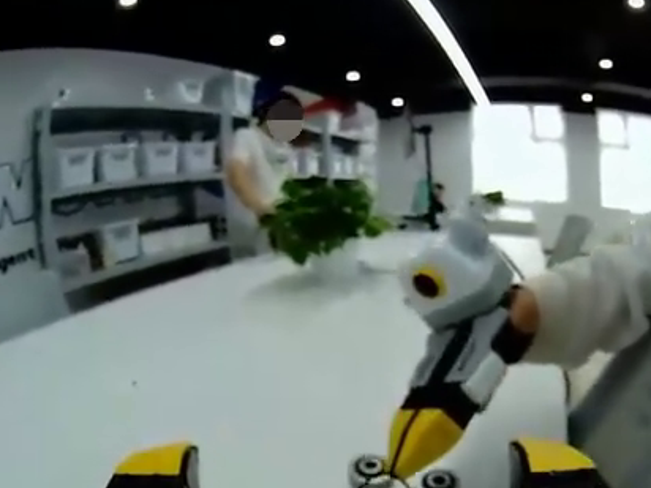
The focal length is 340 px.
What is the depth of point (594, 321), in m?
0.24
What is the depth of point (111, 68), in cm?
180.7
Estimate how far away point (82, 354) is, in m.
0.54
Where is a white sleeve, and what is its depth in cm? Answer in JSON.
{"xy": [598, 299], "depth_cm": 24.4}
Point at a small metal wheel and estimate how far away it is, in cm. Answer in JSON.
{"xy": [440, 484], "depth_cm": 25.6}
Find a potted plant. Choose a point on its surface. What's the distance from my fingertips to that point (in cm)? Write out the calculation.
Where the fingertips would meet: pixel (358, 448), depth ≈ 11.6 cm
Potted plant: pixel (319, 215), depth ≈ 87.7 cm
Ahead = object depth - fingertip depth = 87.7 - 11.6 = 76.1 cm
Right of the fingertips ≈ -8.0 cm
Down from the fingertips ≈ -26.0 cm
Total distance = sqrt(ahead^2 + right^2 + down^2) = sqrt(76.1^2 + (-8.0)^2 + (-26.0)^2) = 80.8 cm
